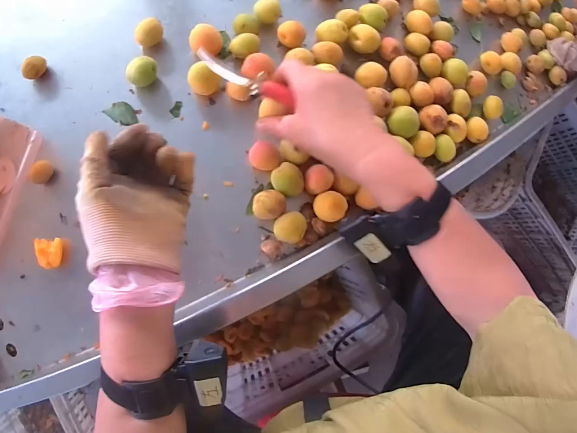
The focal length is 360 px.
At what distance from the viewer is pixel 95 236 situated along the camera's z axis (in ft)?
0.74

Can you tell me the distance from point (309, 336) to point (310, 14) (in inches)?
23.23

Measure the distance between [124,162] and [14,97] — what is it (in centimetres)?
27.7

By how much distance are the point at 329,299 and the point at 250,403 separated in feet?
0.85

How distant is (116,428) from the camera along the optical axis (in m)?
0.23

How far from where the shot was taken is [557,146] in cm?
85.3

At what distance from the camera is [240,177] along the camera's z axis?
403mm

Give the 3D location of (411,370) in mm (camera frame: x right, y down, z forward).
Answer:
(164, 208, 424)

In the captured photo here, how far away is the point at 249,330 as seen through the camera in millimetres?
707

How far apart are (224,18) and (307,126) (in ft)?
0.76

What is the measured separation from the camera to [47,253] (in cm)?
34.4

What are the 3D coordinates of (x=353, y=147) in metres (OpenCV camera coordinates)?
(0.055, -0.057, 0.291)

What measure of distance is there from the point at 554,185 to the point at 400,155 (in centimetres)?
100.7

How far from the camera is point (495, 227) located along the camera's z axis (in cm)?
87.7

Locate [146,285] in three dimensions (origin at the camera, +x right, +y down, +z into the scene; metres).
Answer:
(-0.096, 0.049, 0.227)

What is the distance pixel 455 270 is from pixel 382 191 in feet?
0.33

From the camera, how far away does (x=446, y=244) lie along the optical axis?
28.8cm

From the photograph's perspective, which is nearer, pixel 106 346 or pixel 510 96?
pixel 106 346

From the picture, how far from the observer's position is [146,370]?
9.08 inches
